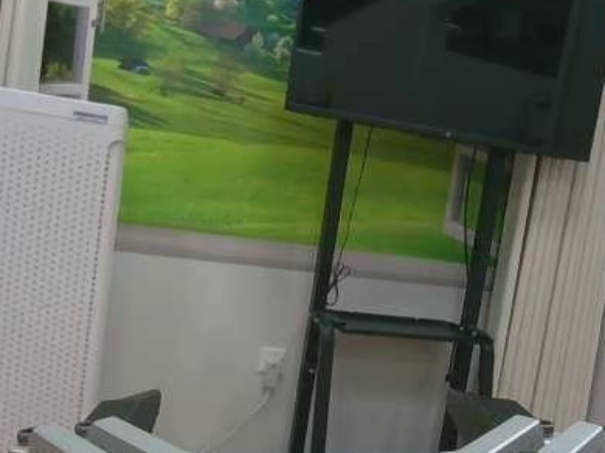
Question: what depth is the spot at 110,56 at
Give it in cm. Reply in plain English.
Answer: The spot at 110,56 sits 178 cm from the camera.

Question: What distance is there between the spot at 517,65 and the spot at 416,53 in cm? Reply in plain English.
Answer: The straight-line distance between the spot at 517,65 and the spot at 416,53 is 32 cm.

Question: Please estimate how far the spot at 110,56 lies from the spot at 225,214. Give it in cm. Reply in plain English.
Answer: A straight line from the spot at 110,56 to the spot at 225,214 would be 57 cm long.

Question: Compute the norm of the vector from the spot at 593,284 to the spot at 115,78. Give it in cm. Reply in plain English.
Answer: The straight-line distance between the spot at 593,284 and the spot at 115,78 is 165 cm.

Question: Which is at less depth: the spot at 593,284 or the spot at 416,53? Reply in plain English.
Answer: Of the spot at 593,284 and the spot at 416,53, nearest the camera position is the spot at 416,53.

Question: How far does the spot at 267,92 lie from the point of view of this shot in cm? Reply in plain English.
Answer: Measured from the camera, the spot at 267,92 is 189 cm away.

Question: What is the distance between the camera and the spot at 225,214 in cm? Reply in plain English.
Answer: In this image, the depth of the spot at 225,214 is roughly 189 cm.

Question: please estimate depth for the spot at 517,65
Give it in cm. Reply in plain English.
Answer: Measured from the camera, the spot at 517,65 is 180 cm away.

